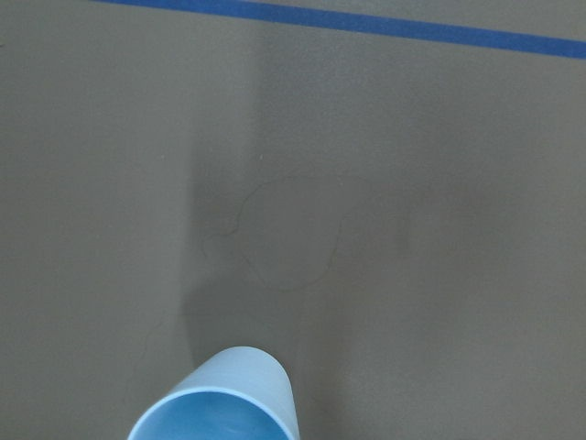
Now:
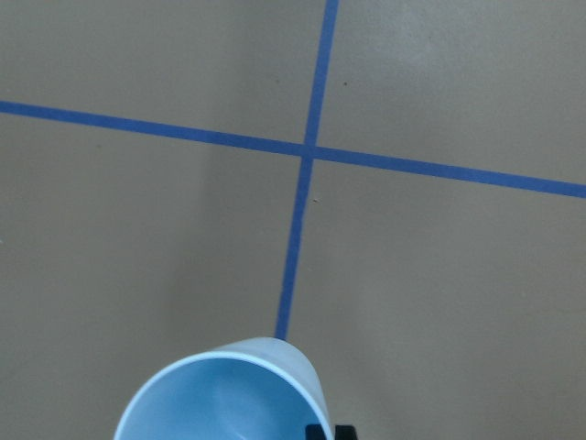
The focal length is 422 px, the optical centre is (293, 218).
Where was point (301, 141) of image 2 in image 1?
out of view
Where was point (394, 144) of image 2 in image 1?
out of view
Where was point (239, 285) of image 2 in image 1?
out of view
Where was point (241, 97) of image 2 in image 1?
out of view
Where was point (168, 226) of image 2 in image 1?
out of view
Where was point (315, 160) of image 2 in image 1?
out of view
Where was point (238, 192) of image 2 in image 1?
out of view
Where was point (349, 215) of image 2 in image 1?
out of view
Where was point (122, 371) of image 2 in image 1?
out of view
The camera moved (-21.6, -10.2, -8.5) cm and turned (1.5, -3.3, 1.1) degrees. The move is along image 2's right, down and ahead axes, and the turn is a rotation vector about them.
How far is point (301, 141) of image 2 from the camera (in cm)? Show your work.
In image 1: out of view, so can't triangulate
Depth by eye ~ 35.4 cm
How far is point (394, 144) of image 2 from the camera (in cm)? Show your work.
In image 1: out of view, so can't triangulate
Depth by eye ~ 34.7 cm
